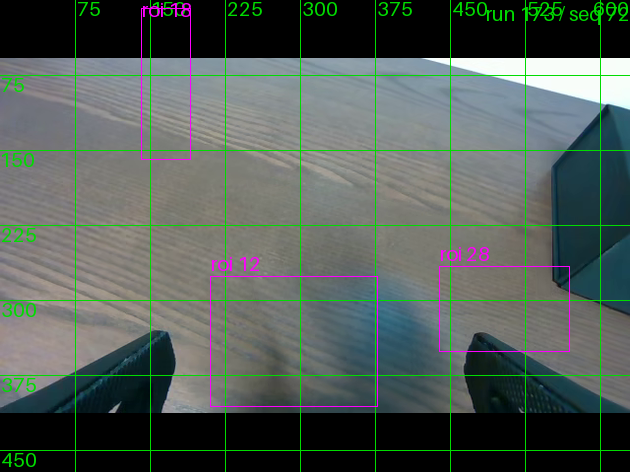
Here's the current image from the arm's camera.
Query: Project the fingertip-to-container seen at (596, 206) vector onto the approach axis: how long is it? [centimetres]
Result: ~17.3 centimetres
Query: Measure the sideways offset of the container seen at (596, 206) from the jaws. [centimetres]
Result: right 22.8 centimetres
